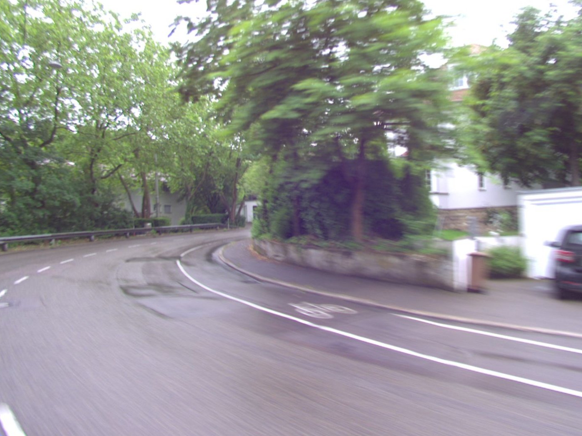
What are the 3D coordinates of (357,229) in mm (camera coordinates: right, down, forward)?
(1944, 323, 11994)

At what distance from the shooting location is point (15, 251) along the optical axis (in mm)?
23040

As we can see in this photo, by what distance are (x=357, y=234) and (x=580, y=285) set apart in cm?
561

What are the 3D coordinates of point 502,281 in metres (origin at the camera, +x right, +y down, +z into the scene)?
(5.71, 1.68, 10.88)

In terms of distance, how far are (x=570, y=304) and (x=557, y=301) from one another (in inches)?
10.2

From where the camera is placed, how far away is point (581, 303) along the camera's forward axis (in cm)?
781

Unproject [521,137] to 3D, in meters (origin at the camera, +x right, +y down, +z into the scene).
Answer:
(9.54, -3.22, 16.73)

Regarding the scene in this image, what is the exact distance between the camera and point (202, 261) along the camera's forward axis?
1725 cm

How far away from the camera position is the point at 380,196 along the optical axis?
500 inches

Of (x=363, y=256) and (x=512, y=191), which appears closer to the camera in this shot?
(x=363, y=256)

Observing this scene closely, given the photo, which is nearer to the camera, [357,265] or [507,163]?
[357,265]

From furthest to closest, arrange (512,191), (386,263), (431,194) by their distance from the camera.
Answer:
(512,191) > (431,194) > (386,263)

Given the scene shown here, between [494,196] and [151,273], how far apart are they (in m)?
18.5

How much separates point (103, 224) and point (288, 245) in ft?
90.7

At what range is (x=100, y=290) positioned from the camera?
10.7 meters

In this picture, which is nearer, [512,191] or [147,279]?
[147,279]

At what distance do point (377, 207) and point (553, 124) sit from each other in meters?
9.47

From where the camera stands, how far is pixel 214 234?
42013 mm

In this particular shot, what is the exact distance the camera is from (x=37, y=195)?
90.5 ft

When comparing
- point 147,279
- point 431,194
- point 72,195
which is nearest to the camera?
point 147,279

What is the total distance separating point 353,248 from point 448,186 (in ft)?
48.8

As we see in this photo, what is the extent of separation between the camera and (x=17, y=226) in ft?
89.3

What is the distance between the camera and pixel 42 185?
3039 centimetres
